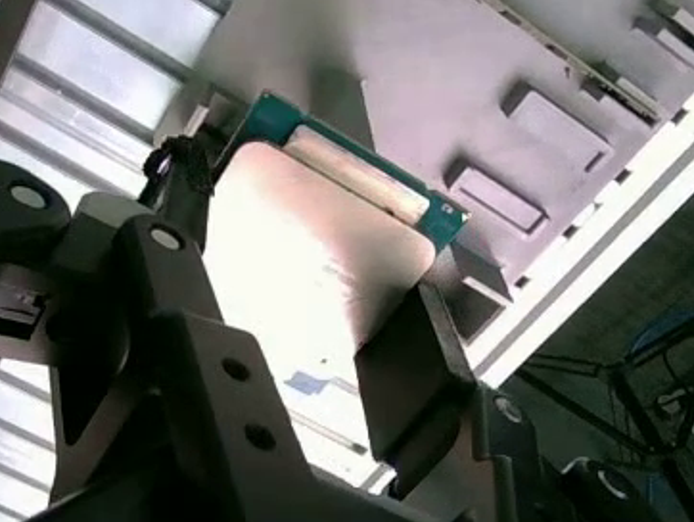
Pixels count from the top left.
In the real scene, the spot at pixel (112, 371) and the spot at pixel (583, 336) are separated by 1474 mm, point to point.
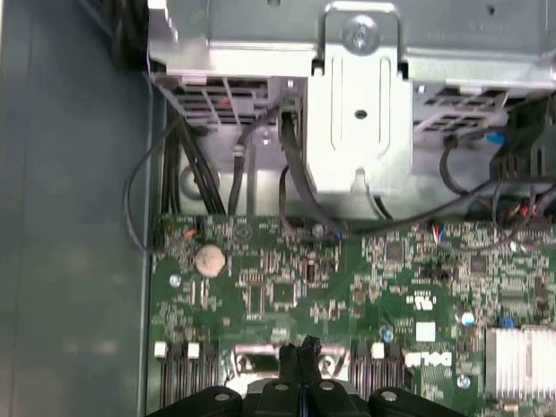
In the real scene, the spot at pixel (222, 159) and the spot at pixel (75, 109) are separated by 120 mm, point to point.
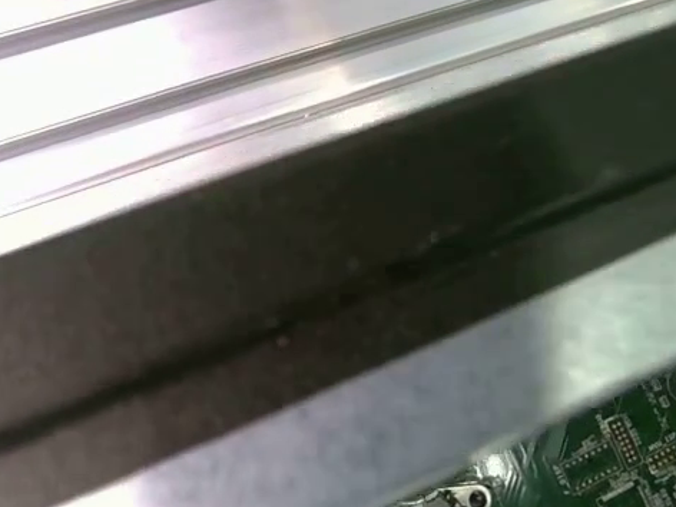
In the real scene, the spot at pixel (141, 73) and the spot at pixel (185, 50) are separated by 19 mm, point to point.
